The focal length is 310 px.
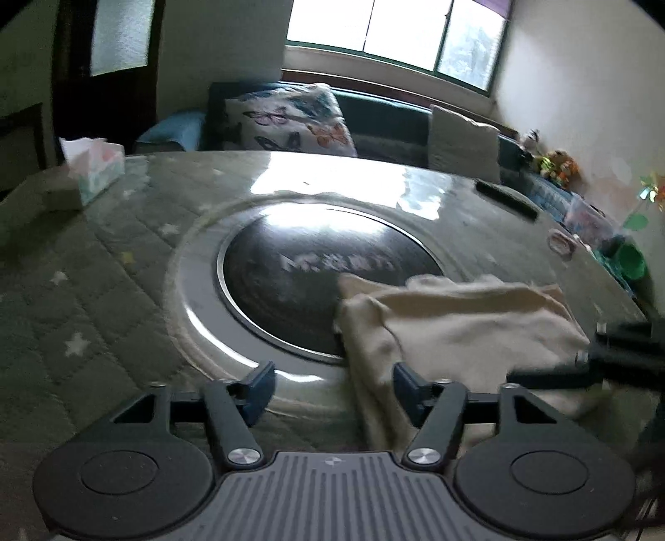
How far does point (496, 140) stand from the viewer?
1780 millimetres

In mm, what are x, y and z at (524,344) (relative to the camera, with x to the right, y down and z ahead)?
(165, 45, 231)

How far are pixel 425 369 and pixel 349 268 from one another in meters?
0.143

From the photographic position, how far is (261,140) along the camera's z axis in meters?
1.294

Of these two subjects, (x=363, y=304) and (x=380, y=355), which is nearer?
(x=380, y=355)

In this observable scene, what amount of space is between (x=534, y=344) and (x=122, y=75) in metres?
2.424

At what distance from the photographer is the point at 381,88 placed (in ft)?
6.303

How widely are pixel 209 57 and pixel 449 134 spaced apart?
1578mm

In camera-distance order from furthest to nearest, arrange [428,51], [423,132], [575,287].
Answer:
[428,51] → [423,132] → [575,287]

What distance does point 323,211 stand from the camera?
383 millimetres

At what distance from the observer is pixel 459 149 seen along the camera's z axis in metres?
1.765

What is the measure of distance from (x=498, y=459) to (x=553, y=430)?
0.021 m

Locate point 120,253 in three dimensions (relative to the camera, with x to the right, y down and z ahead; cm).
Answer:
(-21.2, -4.0, 25.3)

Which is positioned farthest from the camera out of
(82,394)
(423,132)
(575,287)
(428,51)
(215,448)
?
(428,51)

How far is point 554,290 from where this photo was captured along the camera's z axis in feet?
0.998

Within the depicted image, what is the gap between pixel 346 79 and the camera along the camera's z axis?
5.997ft

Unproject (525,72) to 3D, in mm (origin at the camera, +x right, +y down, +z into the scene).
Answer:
(1718, -1984, 1852)

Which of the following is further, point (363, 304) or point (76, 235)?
point (76, 235)

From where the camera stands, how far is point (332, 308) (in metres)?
0.257

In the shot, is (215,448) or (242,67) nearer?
(215,448)

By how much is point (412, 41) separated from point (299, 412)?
3.001m

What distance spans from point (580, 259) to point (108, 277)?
0.739 m

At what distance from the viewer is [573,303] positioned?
340 mm
